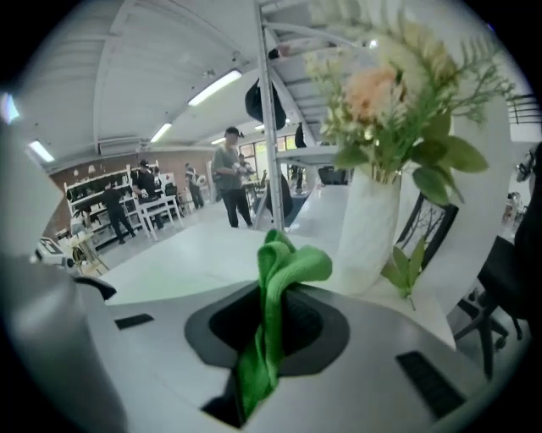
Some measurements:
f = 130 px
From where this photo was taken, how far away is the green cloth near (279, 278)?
It's about 87 mm away.
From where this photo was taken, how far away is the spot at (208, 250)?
It's about 348 mm away.
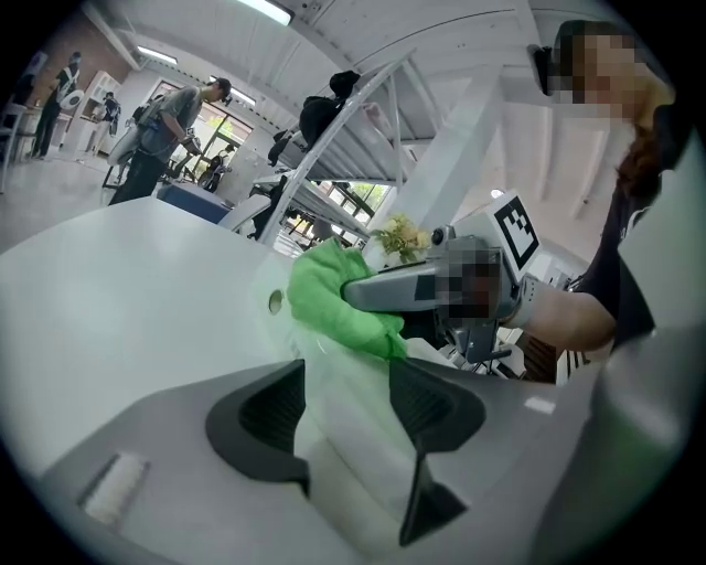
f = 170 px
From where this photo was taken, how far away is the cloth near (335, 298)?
It's about 134 mm away.
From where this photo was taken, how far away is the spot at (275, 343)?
It's about 163 mm away.
